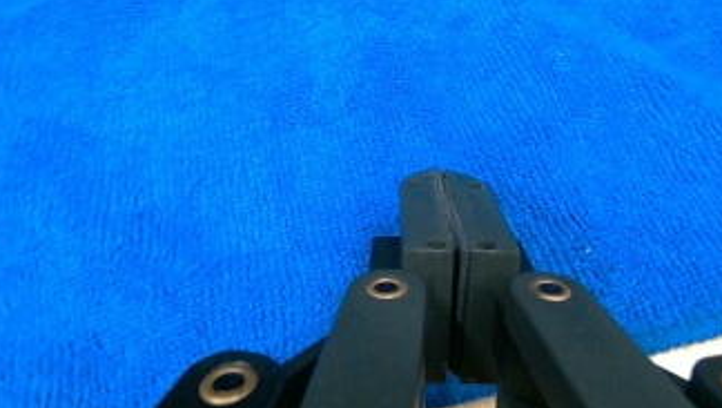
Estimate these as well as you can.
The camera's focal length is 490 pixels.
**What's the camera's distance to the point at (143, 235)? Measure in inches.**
5.4 inches

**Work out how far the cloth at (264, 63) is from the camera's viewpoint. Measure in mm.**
173 millimetres

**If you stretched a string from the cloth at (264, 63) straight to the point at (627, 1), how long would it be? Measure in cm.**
12.9 centimetres

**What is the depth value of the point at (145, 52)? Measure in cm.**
18.5 centimetres

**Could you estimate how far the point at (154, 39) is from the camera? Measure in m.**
0.187 metres

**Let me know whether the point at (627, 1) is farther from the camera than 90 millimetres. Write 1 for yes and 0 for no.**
1

